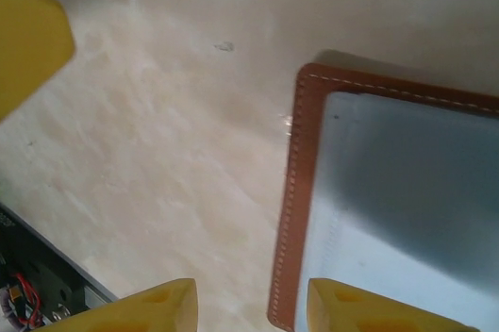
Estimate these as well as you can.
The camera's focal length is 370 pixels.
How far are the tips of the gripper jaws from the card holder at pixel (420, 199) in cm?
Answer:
5.0 centimetres
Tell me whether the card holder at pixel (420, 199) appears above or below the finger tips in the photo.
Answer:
above
